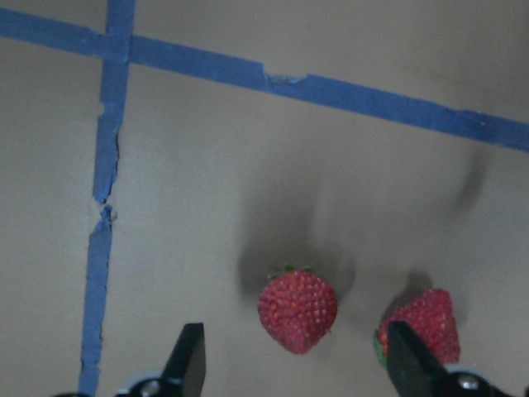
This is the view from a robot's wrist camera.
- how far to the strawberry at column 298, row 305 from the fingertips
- around 27 mm
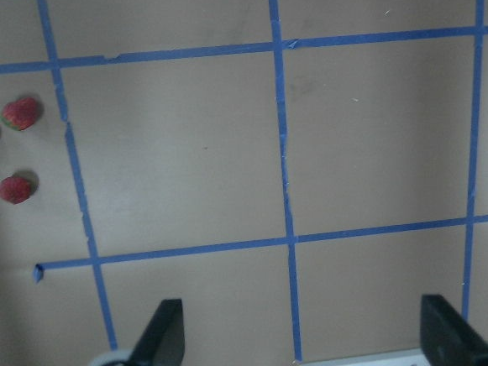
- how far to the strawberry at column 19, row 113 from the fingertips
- around 382 mm
